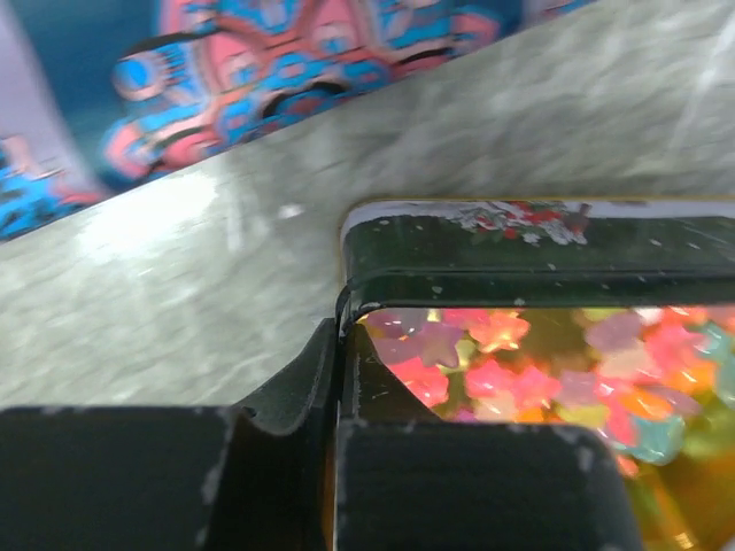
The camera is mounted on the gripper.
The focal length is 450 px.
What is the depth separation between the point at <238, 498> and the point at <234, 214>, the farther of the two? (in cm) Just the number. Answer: 10.2
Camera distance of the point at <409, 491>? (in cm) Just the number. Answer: 3.0
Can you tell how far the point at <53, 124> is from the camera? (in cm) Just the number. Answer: 11.1
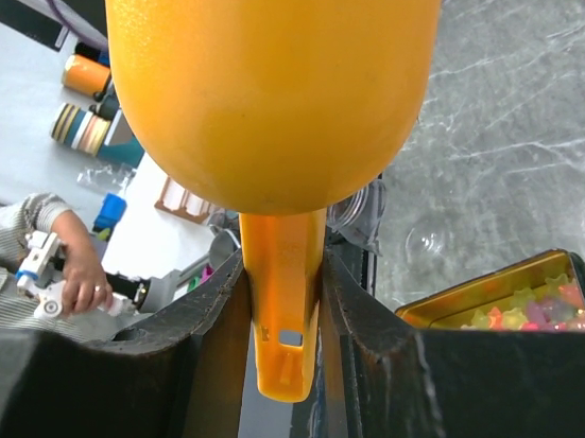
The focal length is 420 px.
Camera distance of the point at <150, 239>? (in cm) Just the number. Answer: 223.2
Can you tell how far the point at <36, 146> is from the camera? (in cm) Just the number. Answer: 233.9
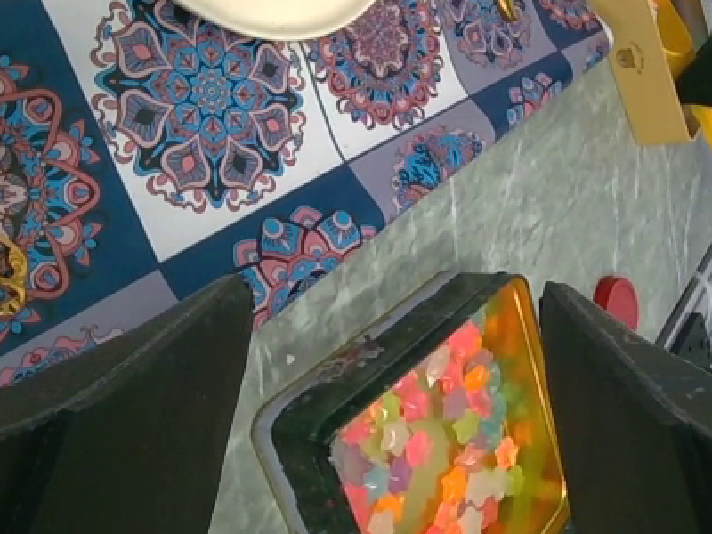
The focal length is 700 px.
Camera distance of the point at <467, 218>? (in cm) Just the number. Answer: 45.2
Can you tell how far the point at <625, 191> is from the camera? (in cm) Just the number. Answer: 61.3
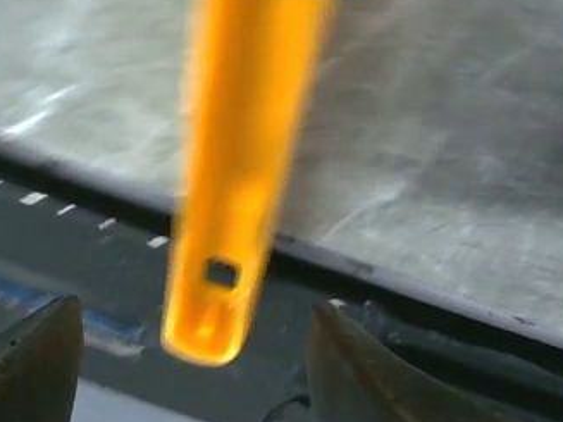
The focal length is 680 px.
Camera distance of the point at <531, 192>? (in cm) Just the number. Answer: 16.2
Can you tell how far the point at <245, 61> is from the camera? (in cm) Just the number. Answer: 13.1
